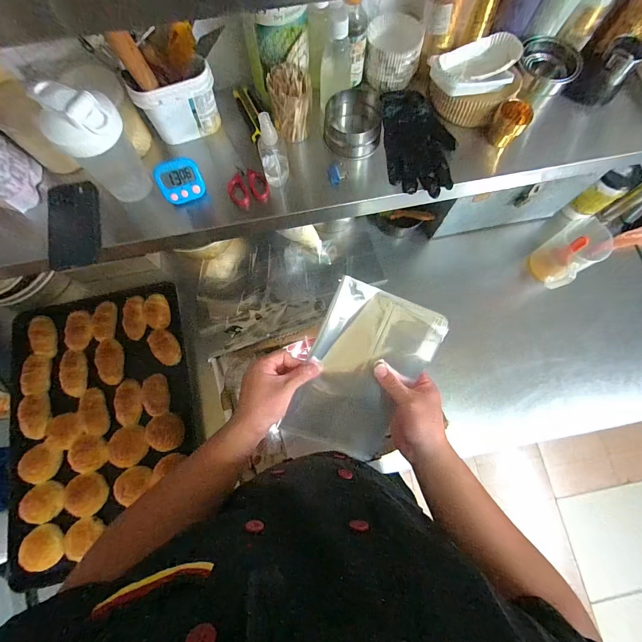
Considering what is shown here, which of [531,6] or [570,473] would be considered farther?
[570,473]

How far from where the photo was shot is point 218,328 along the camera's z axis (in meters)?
0.802

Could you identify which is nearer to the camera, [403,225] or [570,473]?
[403,225]

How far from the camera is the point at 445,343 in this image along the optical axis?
0.798 metres

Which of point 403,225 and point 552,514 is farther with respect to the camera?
point 552,514

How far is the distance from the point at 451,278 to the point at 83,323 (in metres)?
0.924

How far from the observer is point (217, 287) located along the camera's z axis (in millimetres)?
824

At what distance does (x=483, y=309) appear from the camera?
825 millimetres

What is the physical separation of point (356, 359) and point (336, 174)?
12.37 inches

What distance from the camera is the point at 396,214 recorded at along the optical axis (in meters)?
0.846

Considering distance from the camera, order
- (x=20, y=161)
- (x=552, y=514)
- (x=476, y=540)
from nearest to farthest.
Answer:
(x=476, y=540)
(x=20, y=161)
(x=552, y=514)

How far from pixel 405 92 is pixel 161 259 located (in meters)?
0.681

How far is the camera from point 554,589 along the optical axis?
351mm

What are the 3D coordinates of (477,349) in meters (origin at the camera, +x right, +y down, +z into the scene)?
(0.379, 0.068, 0.786)

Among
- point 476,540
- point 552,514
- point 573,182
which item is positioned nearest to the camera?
point 476,540

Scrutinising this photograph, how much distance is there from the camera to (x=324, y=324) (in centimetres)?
46.8

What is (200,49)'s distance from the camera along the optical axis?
1.548 ft

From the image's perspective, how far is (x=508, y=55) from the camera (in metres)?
0.571

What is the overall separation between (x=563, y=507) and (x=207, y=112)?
1.959 metres

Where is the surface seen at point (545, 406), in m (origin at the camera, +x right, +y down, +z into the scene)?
(0.528, 0.201, 0.763)

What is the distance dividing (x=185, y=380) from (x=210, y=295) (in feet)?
0.705

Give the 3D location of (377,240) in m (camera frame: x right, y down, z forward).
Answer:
(0.150, -0.214, 0.867)

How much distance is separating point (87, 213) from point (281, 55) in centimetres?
40.5
